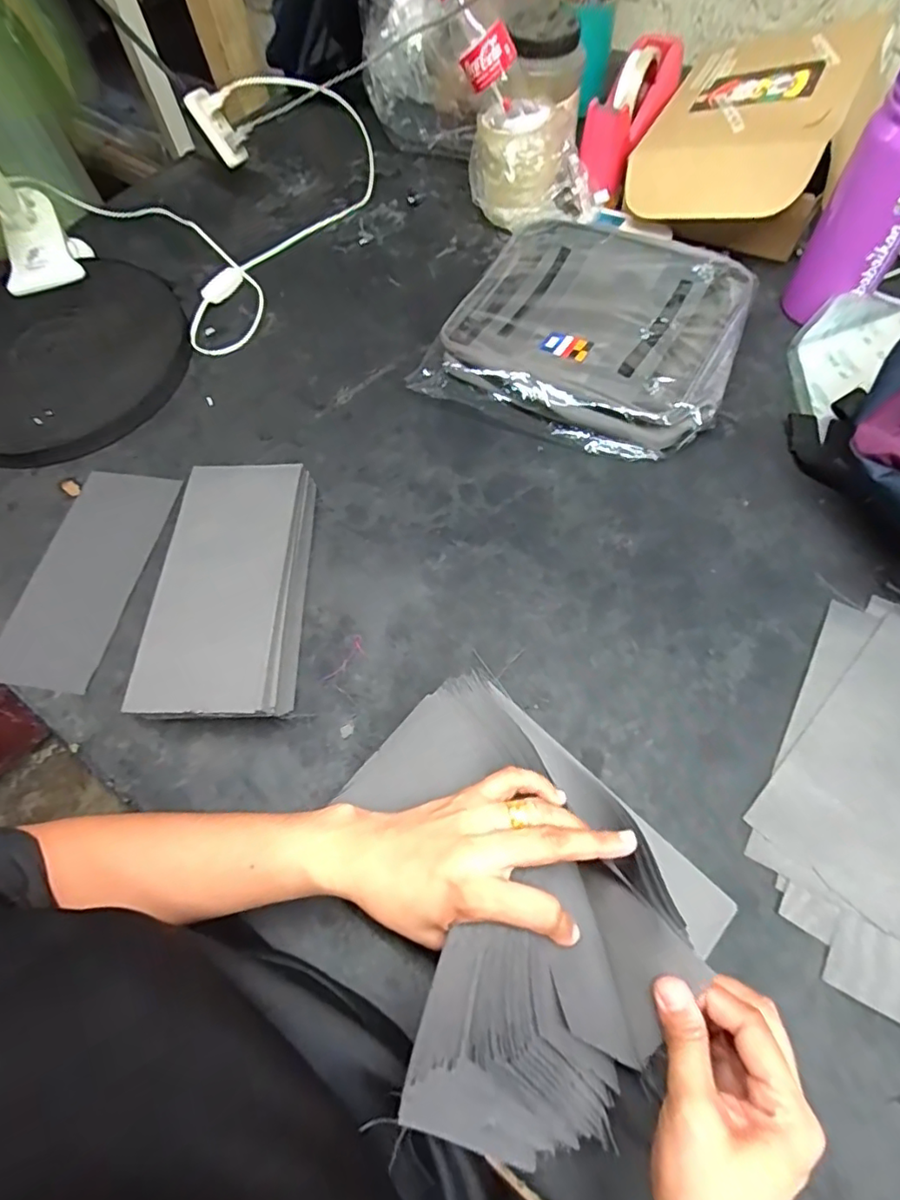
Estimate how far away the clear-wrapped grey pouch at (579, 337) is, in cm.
58.4
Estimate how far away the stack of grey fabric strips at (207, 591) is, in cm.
47.3
